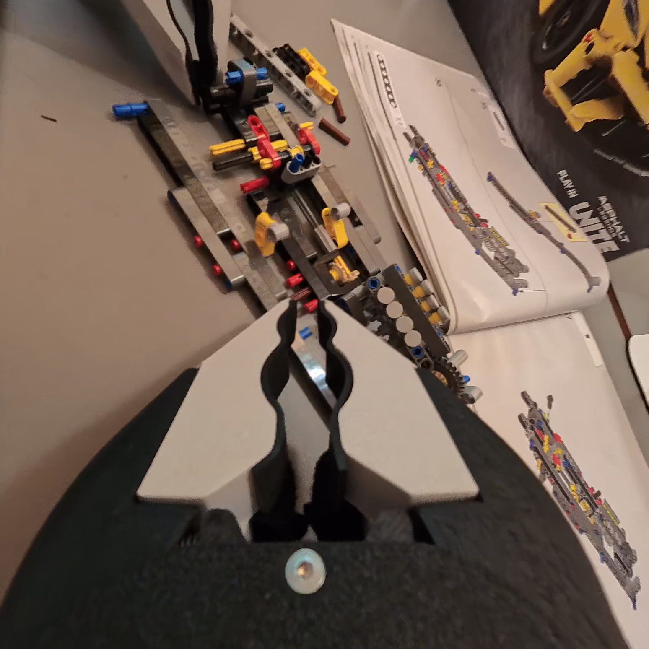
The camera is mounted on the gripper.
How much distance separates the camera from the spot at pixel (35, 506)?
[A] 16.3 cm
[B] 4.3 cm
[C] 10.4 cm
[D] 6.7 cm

[C]

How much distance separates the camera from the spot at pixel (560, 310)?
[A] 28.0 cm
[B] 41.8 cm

[A]

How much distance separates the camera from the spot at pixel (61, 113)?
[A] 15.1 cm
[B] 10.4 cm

[A]

